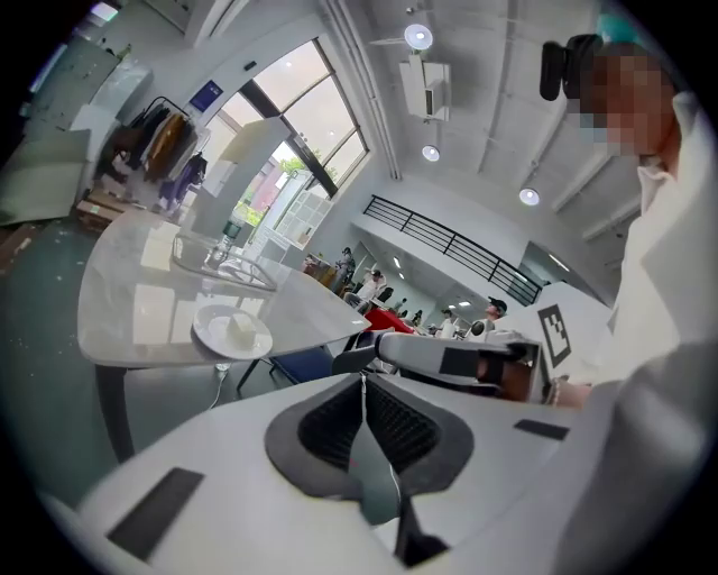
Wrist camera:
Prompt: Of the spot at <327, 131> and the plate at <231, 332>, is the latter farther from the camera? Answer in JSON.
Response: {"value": false}

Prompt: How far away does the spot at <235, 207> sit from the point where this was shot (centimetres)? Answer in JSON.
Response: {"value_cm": 147}

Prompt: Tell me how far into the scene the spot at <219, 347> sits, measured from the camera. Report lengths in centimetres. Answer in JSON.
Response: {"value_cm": 21}

